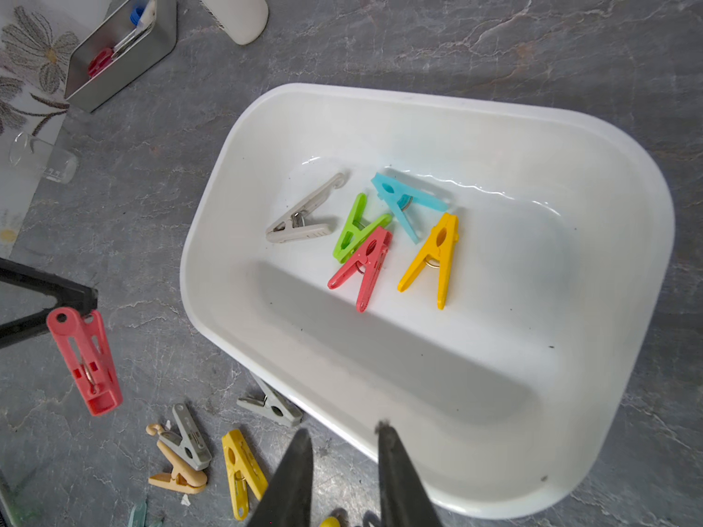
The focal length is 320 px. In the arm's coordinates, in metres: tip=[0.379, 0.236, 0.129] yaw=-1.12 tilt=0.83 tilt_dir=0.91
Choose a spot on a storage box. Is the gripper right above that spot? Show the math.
Storage box: pixel (416, 386)
Where the gripper would land: (419, 406)
Offset right in the image ≈ -0.001 m
Offset up in the image ≈ 0.010 m
Image right, in the arm's axes = (cos(yaw), sin(yaw)) = (cos(-1.12), sin(-1.12)) = (0.436, -0.900)
Image up, in the arm's axes = (-sin(yaw), cos(yaw)) = (0.900, 0.436)
Move = offset right * image right + offset up * image up = -0.001 * (0.436, -0.900) + 0.010 * (0.900, 0.436) = (0.009, 0.005) m
Target = tip + move = (0.379, 0.236) + (0.009, 0.005) = (0.388, 0.241) m
Length of the move = sqrt(0.009^2 + 0.005^2) = 0.010 m
Lined up (within 0.02 m)? 0.010 < 0.02, so yes
